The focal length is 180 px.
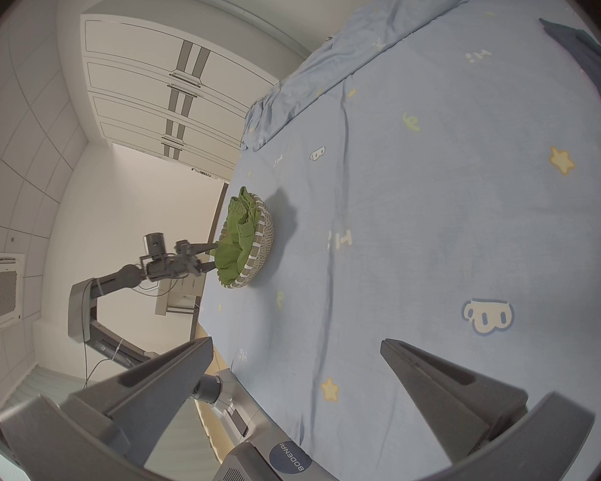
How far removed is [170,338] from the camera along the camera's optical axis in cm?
248.7

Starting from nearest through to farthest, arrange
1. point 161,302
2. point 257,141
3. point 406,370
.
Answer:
point 406,370 → point 257,141 → point 161,302

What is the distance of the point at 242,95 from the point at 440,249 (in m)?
1.481

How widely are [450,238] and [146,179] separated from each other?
132.73 inches

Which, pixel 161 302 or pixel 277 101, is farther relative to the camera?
pixel 161 302

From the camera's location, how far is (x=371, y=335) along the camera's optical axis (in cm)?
21.8

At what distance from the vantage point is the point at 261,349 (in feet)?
1.288

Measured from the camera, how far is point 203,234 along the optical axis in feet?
9.092

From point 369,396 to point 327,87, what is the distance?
76.4 cm

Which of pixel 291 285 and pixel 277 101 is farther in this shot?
pixel 277 101

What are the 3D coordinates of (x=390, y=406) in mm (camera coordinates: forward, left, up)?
(160, -113, -198)

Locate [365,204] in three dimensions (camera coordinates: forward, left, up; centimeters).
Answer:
(29.1, -10.5, 6.0)

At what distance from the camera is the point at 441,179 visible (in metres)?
0.202

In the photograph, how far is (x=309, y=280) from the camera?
34.1cm

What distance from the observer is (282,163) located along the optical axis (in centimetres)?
58.7

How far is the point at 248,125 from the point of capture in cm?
95.5

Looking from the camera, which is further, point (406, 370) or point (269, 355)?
point (269, 355)

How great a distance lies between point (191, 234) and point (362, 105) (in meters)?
2.998

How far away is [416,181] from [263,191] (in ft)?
1.691

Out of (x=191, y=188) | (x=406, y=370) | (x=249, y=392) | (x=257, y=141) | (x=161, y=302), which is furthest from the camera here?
(x=191, y=188)

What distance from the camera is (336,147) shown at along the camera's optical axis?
39.0 centimetres

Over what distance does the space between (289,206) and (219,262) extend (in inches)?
9.77

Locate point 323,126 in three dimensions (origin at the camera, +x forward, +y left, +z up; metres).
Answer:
(0.458, -0.064, 0.308)
